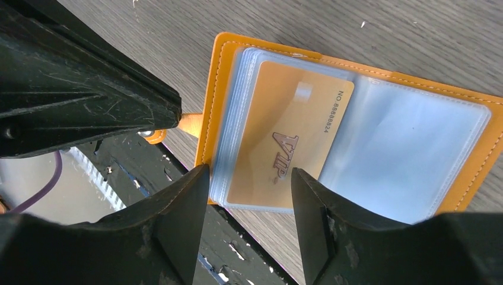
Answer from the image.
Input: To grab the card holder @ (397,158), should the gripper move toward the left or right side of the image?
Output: right
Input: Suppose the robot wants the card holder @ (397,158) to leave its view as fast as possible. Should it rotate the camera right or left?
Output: left
